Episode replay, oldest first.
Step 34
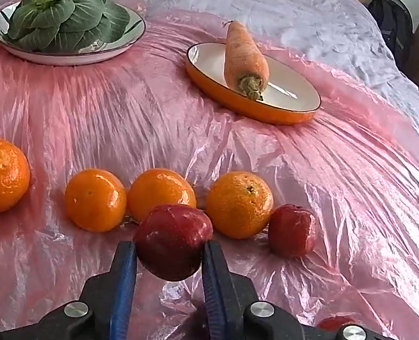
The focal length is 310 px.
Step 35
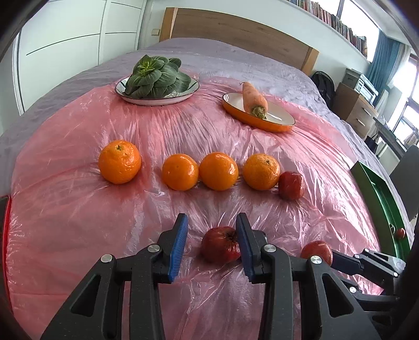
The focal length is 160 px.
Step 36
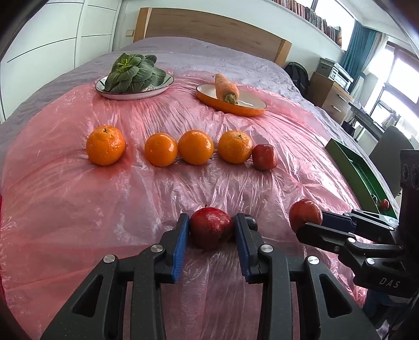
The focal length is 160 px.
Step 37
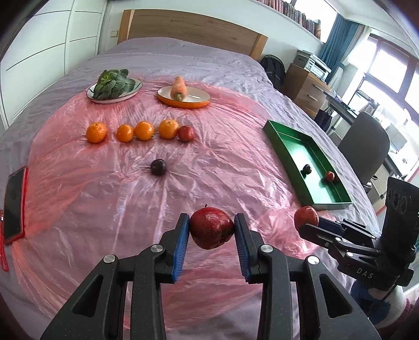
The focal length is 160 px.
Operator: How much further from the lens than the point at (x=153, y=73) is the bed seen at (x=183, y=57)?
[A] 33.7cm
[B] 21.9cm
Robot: A
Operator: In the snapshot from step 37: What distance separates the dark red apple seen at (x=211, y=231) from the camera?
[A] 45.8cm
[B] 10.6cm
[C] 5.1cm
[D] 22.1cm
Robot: B
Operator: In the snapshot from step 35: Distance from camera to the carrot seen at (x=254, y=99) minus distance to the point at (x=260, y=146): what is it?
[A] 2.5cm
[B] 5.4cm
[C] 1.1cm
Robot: B
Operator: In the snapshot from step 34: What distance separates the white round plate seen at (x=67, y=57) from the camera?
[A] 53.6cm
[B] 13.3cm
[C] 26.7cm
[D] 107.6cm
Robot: C
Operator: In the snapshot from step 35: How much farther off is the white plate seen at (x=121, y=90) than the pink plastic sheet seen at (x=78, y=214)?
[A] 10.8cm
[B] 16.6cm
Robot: B
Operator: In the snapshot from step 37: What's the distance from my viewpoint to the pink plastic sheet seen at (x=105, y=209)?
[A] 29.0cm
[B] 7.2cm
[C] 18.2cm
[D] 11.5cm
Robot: C
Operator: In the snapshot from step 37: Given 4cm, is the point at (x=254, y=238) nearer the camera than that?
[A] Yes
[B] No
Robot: B
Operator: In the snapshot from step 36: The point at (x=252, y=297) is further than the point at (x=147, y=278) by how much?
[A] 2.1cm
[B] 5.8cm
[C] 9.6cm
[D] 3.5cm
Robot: D
